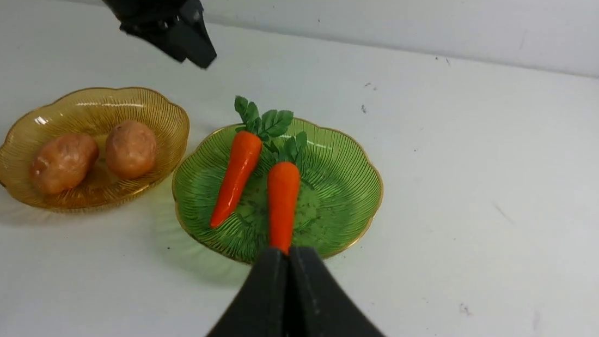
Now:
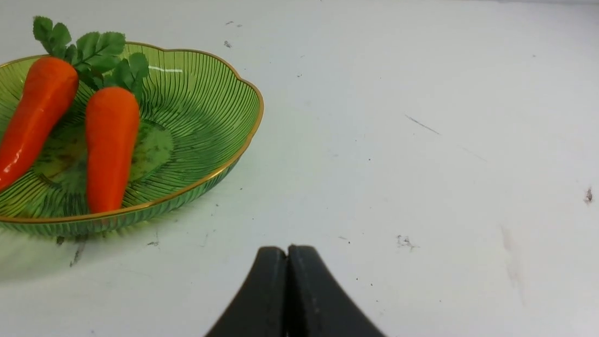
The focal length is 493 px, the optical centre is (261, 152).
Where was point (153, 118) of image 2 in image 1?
[307, 178]
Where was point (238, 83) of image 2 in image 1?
[369, 167]
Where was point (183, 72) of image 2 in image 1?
[329, 147]
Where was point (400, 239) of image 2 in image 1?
[462, 306]
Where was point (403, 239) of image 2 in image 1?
[463, 306]
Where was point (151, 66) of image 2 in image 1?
[309, 141]
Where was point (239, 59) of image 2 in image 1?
[372, 125]
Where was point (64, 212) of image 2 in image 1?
[254, 246]
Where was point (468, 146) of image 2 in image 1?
[534, 236]
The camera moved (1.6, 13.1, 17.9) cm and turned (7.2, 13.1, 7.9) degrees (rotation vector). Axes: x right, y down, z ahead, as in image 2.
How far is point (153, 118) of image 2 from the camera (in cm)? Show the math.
In image 1: (307, 178)
Lens distortion: small
With the camera's turn undone = (307, 178) rotated by (-7.2, -13.1, -7.9) degrees = (201, 242)
Parallax in y = 242 - 118 = 124 px
Pixels from centre = 242 - 152 = 90 px
Depth = (focal length · move down - pixels from centre · move ahead) / parallax = (493 · 13.1 - 90 · 17.9) / 124 = (6458.3 - 1611) / 124 = 4847.3 / 124 = 39.1 cm
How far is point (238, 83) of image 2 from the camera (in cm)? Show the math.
In image 1: (369, 167)
Lens distortion: small
With the camera's turn undone = (369, 167) rotated by (-7.2, -13.1, -7.9) degrees = (261, 221)
Parallax in y = 221 - 83 = 138 px
Pixels from centre = 221 - 152 = 69 px
Depth = (focal length · move down - pixels from centre · move ahead) / parallax = (493 · 13.1 - 69 · 17.9) / 138 = (6458.3 - 1235.1) / 138 = 5223.2 / 138 = 37.8 cm
